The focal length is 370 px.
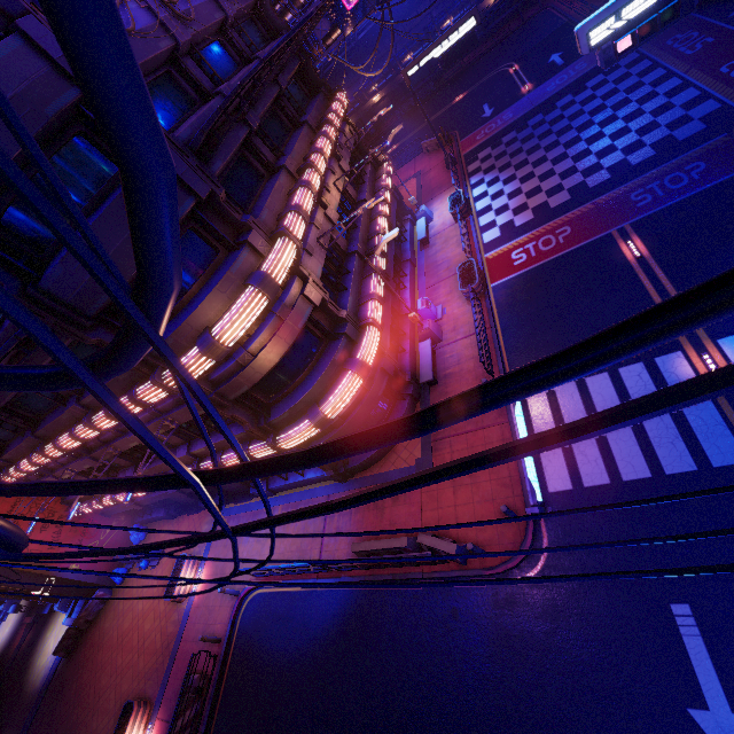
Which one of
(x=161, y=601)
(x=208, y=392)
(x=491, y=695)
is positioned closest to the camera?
(x=491, y=695)

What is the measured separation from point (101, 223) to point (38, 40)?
12.0ft

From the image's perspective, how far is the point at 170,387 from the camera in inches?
449

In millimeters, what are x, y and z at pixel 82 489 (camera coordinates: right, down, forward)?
(-1359, 582, 1750)

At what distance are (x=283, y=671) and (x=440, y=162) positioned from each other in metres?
34.0

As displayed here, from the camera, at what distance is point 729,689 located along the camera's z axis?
7.64 metres

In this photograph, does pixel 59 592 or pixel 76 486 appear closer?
pixel 76 486

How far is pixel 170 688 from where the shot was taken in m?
16.8

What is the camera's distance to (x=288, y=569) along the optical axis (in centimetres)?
1638

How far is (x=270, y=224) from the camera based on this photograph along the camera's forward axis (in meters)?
12.6

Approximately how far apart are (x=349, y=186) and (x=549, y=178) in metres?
11.3

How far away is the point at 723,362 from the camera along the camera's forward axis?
1084 cm

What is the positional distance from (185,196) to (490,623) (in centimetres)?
1491

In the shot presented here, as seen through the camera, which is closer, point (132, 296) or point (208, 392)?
point (132, 296)

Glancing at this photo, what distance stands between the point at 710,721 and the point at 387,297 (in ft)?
54.4

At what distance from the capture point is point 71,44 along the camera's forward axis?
643 millimetres

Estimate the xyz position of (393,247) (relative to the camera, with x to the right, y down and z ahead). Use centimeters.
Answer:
(161, -714, 2186)

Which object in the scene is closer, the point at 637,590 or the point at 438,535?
the point at 637,590

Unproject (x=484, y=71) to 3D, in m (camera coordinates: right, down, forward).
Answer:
(11.53, -28.97, 36.00)

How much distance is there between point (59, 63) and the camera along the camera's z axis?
802 centimetres

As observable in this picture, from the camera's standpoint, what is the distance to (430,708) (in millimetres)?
10578

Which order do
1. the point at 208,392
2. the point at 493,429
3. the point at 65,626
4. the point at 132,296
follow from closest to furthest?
the point at 132,296 < the point at 208,392 < the point at 493,429 < the point at 65,626

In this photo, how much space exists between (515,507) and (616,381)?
5464mm
